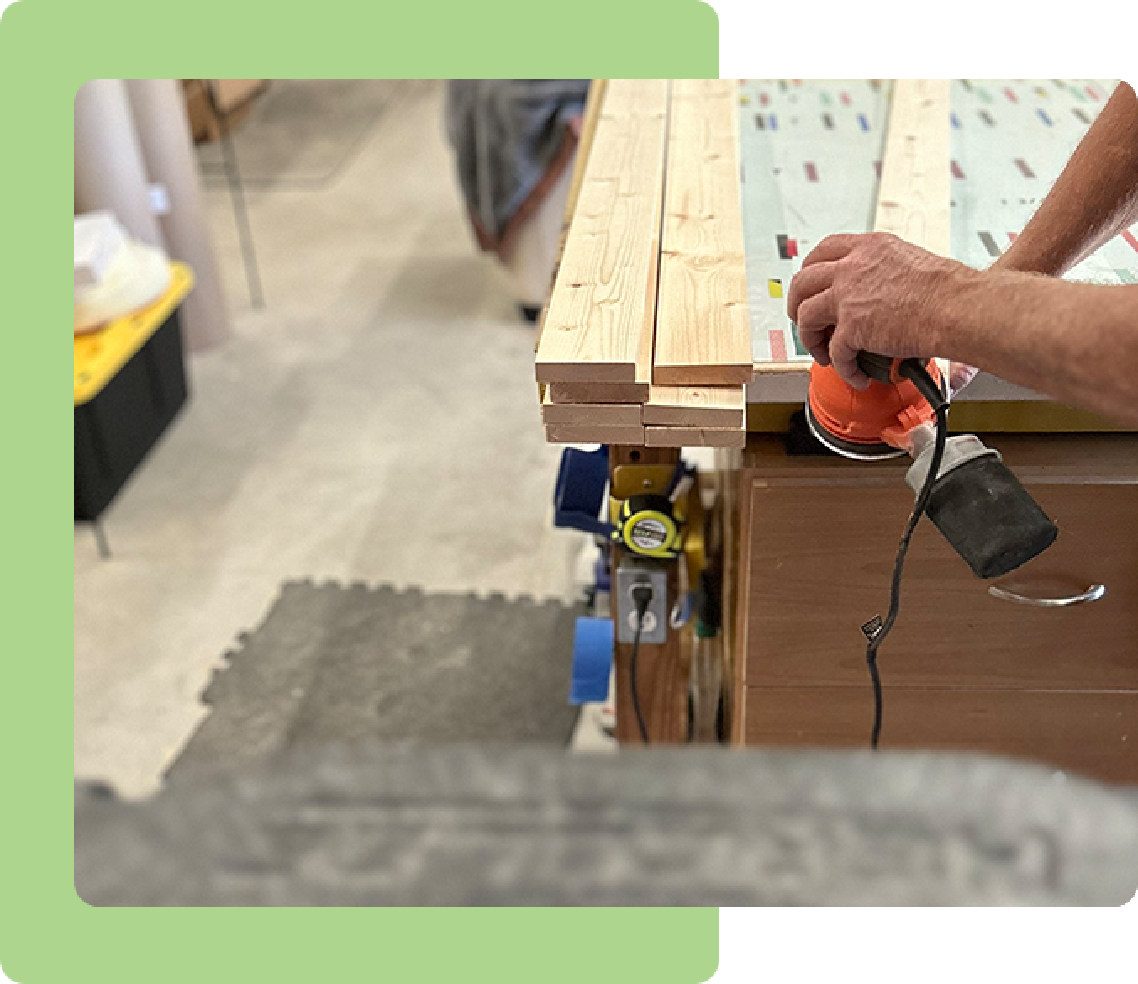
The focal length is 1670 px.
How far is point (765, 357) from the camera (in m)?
1.653
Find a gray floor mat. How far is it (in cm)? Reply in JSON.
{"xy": [387, 677], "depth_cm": 267.1}
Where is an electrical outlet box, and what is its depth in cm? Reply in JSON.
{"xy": [629, 604], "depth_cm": 199.9}
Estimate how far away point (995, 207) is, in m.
1.898
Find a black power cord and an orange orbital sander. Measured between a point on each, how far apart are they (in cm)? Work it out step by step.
Black power cord: at (910, 527), depth ~ 153.3 cm
Orange orbital sander: at (932, 473), depth ~ 150.5 cm
Offset in the image plane ~ 5.1 cm
Depth offset = 153.3 - 150.5 = 2.8 cm
Distance = sqrt(offset in the image plane**2 + depth offset**2) = sqrt(5.1**2 + 2.8**2) = 5.8 cm
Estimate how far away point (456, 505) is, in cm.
316.9
